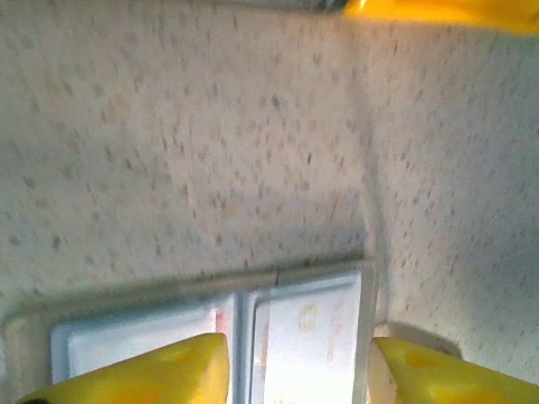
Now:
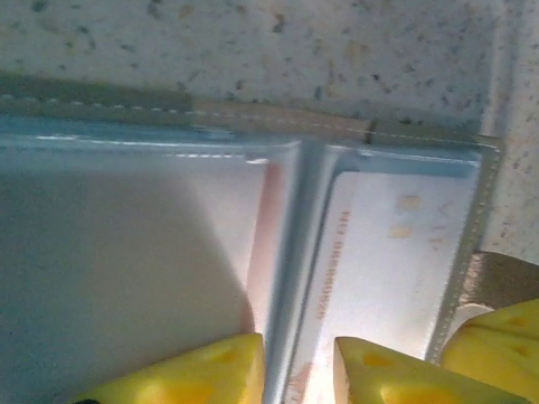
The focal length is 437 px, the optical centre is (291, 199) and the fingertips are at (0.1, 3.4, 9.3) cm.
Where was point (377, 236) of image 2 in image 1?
[291, 332]
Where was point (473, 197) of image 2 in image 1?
[360, 296]
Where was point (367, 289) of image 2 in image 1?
[292, 362]
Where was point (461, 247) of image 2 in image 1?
[360, 326]
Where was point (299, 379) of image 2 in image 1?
out of view
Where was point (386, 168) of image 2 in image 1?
[289, 295]
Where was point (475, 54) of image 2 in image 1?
[347, 214]
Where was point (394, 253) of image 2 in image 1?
[306, 339]
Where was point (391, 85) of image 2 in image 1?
[291, 246]
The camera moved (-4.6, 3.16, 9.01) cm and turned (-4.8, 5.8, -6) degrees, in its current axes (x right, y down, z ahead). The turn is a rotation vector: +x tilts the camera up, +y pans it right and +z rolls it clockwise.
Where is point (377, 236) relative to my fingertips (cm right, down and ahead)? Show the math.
Match in image 1: (291, 332)
Lens distortion: small
Without the rotation = (291, 332) rotated by (4.8, -5.8, 6) degrees = (235, 291)
Shift in x = 235 - 377 = -142 px
Pixels from centre = 235 - 291 = -56 px
Depth = (focal length * move right - pixels from centre * move ahead) / shift = (437 * (-4.6) - (-56) * 9.01) / (-142) = (-2010.2 - (-504.56)) / (-142) = -1505.64 / (-142) = 10.6 cm
Right of the camera = (x - centre x) * depth / focal length = (377 - 291) * 10.6 / 437 = 2.1 cm
Down from the camera = (y - centre y) * depth / focal length = (236 - 199) * 10.6 / 437 = 0.9 cm
From the fingertips = (right, down, depth) - fingertips = (2.1, 0.9, 10.6) - (0.1, 3.4, 9.3) = (2.0, -2.5, 1.3) cm
Would the fingertips close on that exact spot? no
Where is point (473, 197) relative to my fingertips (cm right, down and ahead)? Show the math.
Match in image 1: (360, 296)
Lens distortion: small
Without the rotation = (360, 296) rotated by (4.8, -5.8, 6) degrees = (306, 262)
Shift in x = 306 - 473 = -167 px
Pixels from centre = 306 - 291 = 15 px
Depth = (focal length * move right - pixels from centre * move ahead) / shift = (437 * (-4.6) - 15 * 9.01) / (-167) = (-2010.2 - 135.15) / (-167) = -2145.35 / (-167) = 12.8 cm
Right of the camera = (x - centre x) * depth / focal length = (473 - 291) * 12.8 / 437 = 5.3 cm
Down from the camera = (y - centre y) * depth / focal length = (197 - 199) * 12.8 / 437 = -0.1 cm
From the fingertips = (right, down, depth) - fingertips = (5.3, -0.1, 12.8) - (0.1, 3.4, 9.3) = (5.2, -3.5, 3.5) cm
Would the fingertips close on that exact spot? no
